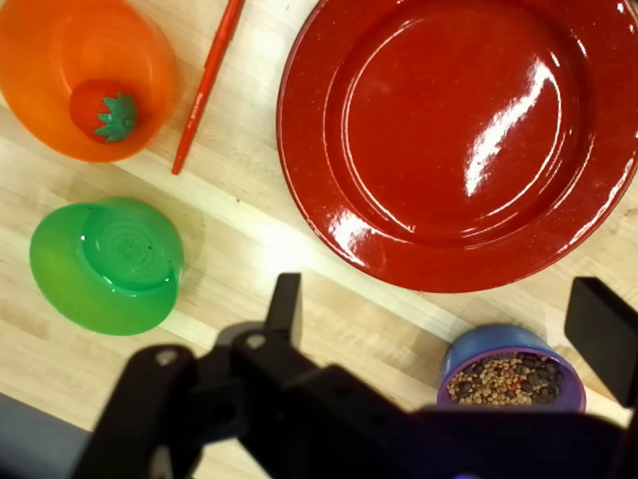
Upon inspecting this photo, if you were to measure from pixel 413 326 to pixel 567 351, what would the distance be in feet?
0.465

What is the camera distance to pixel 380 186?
0.385 meters

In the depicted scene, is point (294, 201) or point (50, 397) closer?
point (294, 201)

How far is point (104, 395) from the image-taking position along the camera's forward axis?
523mm

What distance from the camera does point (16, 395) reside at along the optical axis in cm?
53.0

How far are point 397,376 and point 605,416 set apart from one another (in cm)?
20.5

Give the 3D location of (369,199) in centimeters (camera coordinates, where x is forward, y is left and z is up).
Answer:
(38.9, -4.1, 3.2)

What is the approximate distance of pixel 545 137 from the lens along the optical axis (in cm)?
35.5

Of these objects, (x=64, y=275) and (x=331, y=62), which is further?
(x=64, y=275)

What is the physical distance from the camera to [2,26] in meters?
0.339

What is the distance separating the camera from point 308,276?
1.422 feet

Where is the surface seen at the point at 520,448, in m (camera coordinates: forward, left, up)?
(0.083, -0.035, -0.036)

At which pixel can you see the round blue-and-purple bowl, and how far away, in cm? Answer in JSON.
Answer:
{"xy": [492, 337], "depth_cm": 40.3}

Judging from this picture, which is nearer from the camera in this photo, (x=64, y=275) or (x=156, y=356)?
(x=156, y=356)

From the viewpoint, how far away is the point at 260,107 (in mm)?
378

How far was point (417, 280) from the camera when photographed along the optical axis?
39.5cm

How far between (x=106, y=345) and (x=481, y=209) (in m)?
0.379

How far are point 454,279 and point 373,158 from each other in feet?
0.390
